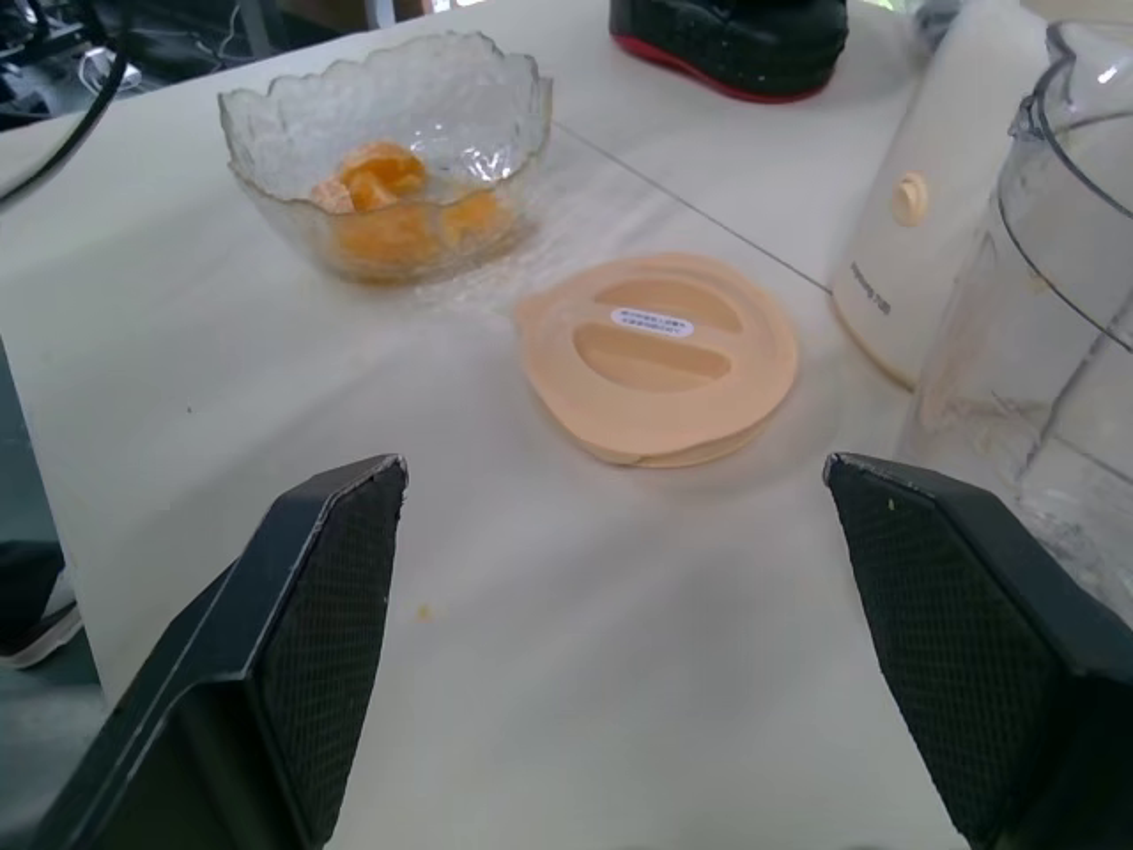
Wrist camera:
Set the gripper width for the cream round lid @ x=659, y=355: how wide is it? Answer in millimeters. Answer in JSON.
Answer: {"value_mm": 127}
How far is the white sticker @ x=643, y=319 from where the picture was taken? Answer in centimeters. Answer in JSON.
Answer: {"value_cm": 33.2}
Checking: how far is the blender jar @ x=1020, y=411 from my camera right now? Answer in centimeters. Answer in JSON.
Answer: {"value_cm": 15.8}
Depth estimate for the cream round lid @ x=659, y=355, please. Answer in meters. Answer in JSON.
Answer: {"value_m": 0.327}
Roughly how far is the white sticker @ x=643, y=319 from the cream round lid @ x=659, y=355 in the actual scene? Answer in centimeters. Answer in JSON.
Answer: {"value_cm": 1.9}
